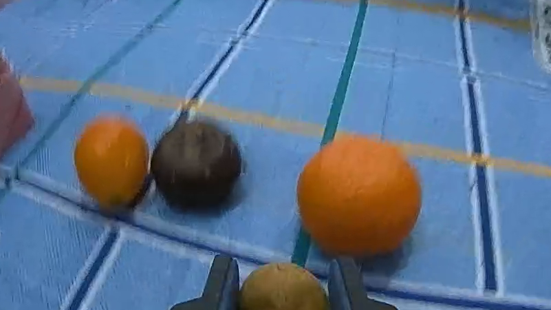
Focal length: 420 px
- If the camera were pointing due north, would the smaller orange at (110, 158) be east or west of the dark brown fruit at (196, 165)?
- West.
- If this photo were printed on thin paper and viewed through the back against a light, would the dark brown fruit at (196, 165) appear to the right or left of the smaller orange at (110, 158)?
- Left.
